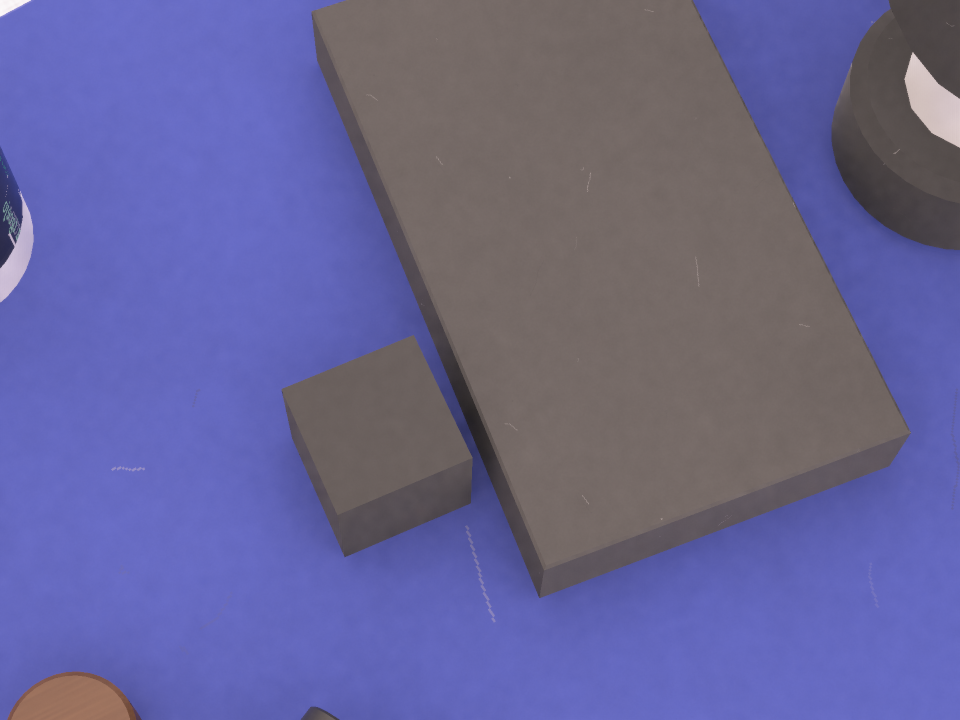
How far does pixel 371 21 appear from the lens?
0.533m

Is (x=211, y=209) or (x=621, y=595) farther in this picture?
(x=211, y=209)

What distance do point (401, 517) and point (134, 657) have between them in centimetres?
7.8

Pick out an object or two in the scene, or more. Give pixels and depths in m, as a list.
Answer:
- cube (379, 445): 0.476 m

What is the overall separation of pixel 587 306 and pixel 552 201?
0.105ft

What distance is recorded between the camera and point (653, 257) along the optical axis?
50.6cm

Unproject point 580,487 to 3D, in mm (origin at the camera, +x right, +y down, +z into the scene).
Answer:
(25, 32, 482)

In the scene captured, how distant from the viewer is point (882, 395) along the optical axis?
49.2 centimetres

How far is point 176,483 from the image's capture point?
50.9 cm

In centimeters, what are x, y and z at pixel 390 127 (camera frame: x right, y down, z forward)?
(-2.4, -6.3, 52.0)

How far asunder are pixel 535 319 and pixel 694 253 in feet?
0.153

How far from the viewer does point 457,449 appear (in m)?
0.476

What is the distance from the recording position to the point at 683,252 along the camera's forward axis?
0.507 m

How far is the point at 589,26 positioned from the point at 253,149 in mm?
102

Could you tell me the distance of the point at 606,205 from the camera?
512mm

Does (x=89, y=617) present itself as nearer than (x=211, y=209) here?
Yes

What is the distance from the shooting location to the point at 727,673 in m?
0.492

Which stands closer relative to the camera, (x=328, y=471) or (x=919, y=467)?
(x=328, y=471)
